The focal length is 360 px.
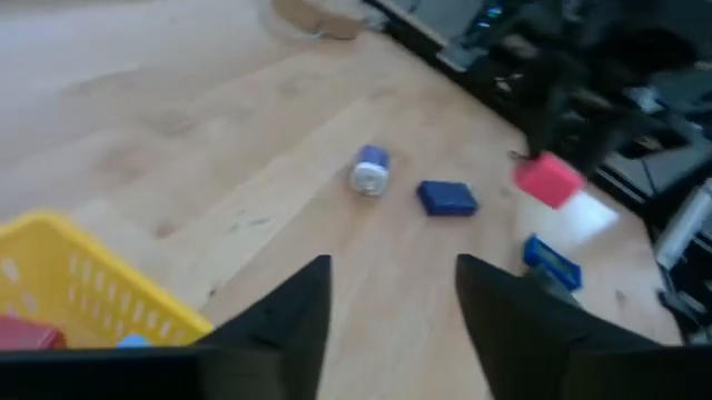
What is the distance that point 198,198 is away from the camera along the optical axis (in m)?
0.25

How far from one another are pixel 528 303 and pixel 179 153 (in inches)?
10.42

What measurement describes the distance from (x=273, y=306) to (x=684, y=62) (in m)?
0.33

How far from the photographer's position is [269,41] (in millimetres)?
431

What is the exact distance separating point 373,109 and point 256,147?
6.94 inches

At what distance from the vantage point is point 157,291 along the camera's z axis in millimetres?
147

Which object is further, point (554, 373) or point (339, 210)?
point (339, 210)

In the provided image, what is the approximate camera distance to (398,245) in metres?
0.31

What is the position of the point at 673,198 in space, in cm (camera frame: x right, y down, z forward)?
(49.6, -0.8, 56.2)

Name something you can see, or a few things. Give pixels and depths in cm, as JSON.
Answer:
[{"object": "blue chunk", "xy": [447, 198], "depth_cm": 35.3}]

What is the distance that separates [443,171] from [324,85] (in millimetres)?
172

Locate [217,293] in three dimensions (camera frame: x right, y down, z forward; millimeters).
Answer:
(-85, 54, 215)

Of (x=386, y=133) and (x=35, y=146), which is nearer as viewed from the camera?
(x=35, y=146)

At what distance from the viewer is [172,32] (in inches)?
14.09

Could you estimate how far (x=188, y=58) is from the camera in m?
0.34

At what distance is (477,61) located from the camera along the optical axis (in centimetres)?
60.9

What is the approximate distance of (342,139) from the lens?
1.209 feet

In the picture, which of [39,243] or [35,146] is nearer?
[39,243]
